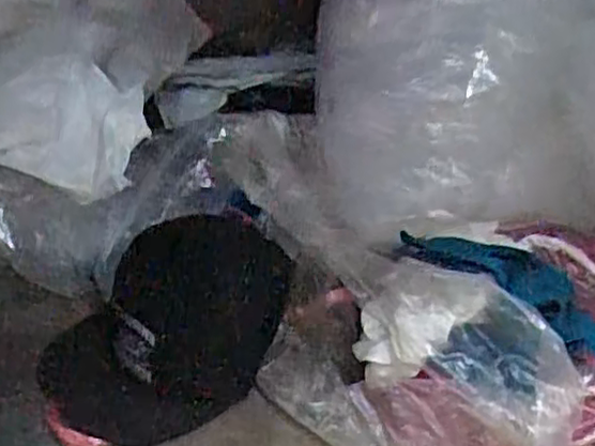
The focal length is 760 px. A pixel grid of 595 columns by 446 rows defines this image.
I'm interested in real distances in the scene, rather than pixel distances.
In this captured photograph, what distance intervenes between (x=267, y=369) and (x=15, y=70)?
17.10 inches

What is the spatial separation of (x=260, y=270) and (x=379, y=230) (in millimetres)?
134

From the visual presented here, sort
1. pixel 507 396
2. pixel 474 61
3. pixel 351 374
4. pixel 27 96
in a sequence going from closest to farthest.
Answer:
pixel 507 396, pixel 351 374, pixel 474 61, pixel 27 96

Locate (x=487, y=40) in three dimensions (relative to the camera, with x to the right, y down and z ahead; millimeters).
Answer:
(203, -195, 817)

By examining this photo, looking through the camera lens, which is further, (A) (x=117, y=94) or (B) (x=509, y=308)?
(A) (x=117, y=94)

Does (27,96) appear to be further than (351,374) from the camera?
Yes

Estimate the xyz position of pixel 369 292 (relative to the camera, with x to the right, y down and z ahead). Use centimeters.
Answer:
(6.7, 6.5, 70.3)

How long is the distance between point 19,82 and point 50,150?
8.6 centimetres

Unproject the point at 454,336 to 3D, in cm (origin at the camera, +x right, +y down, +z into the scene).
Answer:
(13.2, 9.5, 63.5)

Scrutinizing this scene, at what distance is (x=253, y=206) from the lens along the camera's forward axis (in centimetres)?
85.7

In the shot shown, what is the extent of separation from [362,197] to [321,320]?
5.26 inches

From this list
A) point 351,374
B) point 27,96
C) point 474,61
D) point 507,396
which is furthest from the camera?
point 27,96

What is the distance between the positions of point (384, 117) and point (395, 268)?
0.17m

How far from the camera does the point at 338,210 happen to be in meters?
0.80

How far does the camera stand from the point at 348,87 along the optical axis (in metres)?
0.85

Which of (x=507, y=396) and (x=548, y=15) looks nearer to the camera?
(x=507, y=396)

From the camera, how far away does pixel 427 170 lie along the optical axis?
727mm

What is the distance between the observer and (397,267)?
67.8 cm

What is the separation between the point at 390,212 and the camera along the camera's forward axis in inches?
29.56

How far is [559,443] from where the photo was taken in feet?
1.94

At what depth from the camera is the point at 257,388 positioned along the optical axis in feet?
2.26

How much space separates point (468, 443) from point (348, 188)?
0.973ft

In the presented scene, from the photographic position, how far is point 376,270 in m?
0.69
